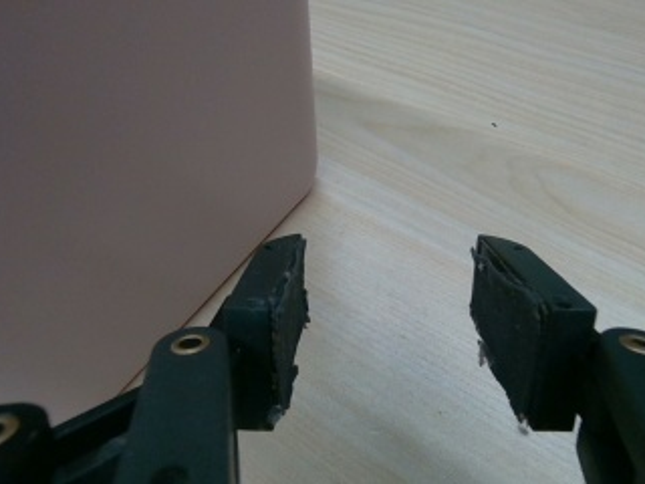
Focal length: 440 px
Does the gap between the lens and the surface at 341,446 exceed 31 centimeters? no
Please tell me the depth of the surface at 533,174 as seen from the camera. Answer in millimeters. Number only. 201
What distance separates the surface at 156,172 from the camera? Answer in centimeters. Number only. 11.6
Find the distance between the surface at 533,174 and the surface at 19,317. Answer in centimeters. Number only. 20.1
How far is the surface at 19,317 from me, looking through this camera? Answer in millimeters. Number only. 102
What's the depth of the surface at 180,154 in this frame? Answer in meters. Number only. 0.120
